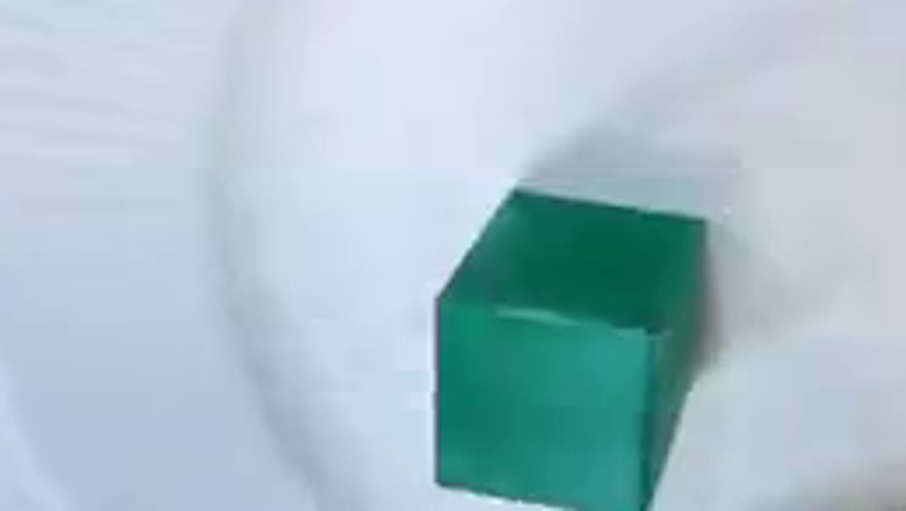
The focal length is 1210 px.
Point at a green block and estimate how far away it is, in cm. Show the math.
Location: (571, 302)
Opposite edges: (541, 501), (586, 203)
Size in the image = √((586 − 541)² + (501 − 203)²) = 301 px
Real size ≈ 3.3 cm
Distance from the camera = focal length × real size ÷ size in the image = 1210 × 3.3 ÷ 301 = 13.3 cm
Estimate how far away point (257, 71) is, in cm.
14.2
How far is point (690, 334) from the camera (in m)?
0.137
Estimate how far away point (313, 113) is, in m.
0.143
